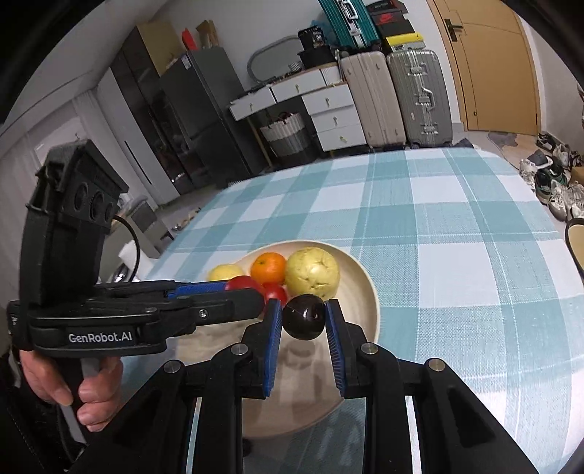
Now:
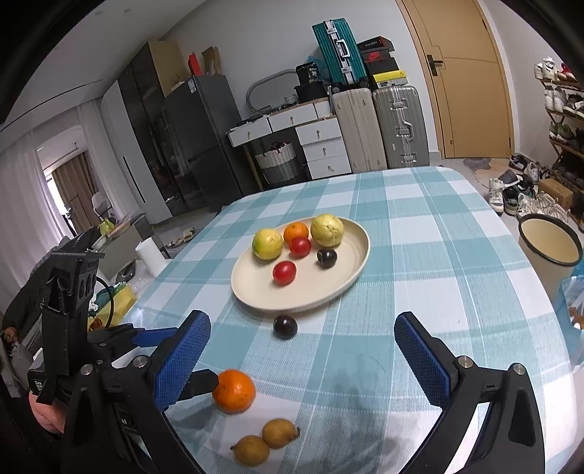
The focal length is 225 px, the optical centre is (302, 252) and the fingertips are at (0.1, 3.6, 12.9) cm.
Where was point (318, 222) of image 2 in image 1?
[294, 270]
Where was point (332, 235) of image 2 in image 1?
[316, 292]
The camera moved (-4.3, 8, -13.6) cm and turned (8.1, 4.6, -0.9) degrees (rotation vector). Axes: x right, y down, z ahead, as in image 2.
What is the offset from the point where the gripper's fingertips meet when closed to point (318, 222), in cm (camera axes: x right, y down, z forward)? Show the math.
Same point in image 1: (294, 270)
Lens distortion: small
Corrected for the turn = (294, 270) rotated by (-8.1, -4.6, 0.9) degrees = (275, 303)
Disparity in y = 303 - 222 = 81 px
Pixels from centre = 303 - 252 = 51 px
Depth = (focal length * move down - pixels from centre * move ahead) / disparity = (225 * 8 - 51 * (-13.6)) / 81 = (1800 - (-693.6)) / 81 = 2493.6 / 81 = 30.8 cm
Right of the camera = (x - centre x) * depth / focal length = (318 - 302) * 30.8 / 225 = 2.2 cm
Down from the camera = (y - centre y) * depth / focal length = (222 - 252) * 30.8 / 225 = -4.1 cm
Offset = (right, down, depth) - fingertips = (2.2, -4.1, 30.8) - (0.1, 3.6, 12.9) = (2.1, -7.7, 17.9) cm
Between the fingers? no
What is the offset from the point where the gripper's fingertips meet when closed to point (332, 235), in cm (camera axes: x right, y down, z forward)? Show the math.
Same point in image 1: (316, 292)
Lens distortion: small
Corrected for the turn = (316, 292) rotated by (-8.1, -4.6, 0.9) degrees = (297, 326)
Disparity in y = 326 - 235 = 91 px
Pixels from centre = 326 - 252 = 74 px
Depth = (focal length * move down - pixels from centre * move ahead) / disparity = (225 * 8 - 74 * (-13.6)) / 91 = (1800 - (-1006.4)) / 91 = 2806.4 / 91 = 30.8 cm
Right of the camera = (x - centre x) * depth / focal length = (332 - 302) * 30.8 / 225 = 4.1 cm
Down from the camera = (y - centre y) * depth / focal length = (235 - 252) * 30.8 / 225 = -2.3 cm
Offset = (right, down, depth) - fingertips = (4.1, -2.3, 30.8) - (0.1, 3.6, 12.9) = (4.0, -5.9, 17.9) cm
Between the fingers? no
